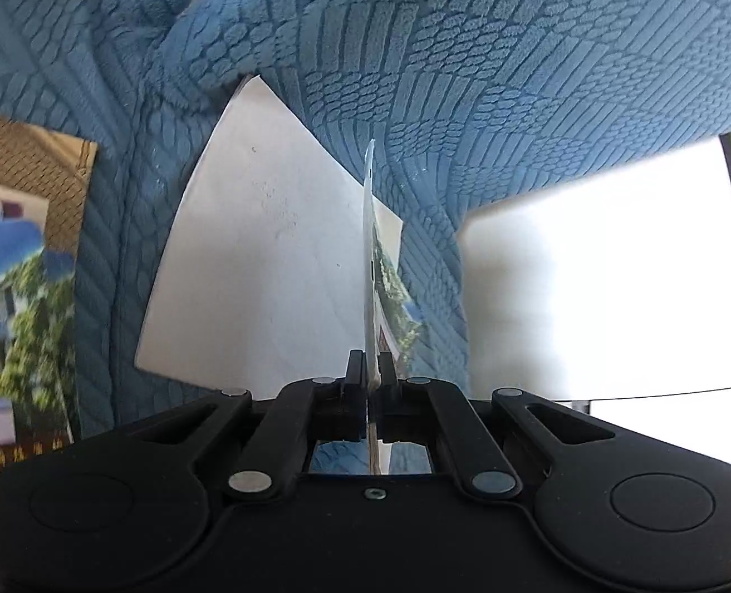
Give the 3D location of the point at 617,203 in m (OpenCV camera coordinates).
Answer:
(0.297, -0.105, 0.419)

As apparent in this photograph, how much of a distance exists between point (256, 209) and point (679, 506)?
21.7 cm

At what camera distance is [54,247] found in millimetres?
126

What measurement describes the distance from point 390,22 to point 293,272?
14.4 cm

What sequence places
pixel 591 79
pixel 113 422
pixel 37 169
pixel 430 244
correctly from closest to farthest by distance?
pixel 37 169
pixel 113 422
pixel 591 79
pixel 430 244

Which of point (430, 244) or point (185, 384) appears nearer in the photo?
point (185, 384)

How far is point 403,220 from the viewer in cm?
34.2

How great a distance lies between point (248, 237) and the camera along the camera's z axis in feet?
0.69

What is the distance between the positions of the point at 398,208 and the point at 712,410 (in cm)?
42.0

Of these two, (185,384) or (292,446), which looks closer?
(292,446)

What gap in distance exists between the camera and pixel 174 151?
178mm

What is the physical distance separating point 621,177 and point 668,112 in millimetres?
200

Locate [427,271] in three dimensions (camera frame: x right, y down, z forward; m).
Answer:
(0.056, -0.022, 0.371)

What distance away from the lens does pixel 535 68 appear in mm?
197

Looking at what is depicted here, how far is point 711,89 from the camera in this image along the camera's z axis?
0.19m

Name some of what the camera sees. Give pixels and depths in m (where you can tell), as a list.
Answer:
- picture postcard (372, 266)
- blue quilted cloth (486, 49): 0.183 m
- white card (264, 256): 0.219 m

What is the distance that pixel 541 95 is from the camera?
0.22 m

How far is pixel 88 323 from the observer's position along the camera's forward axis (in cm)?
14.2
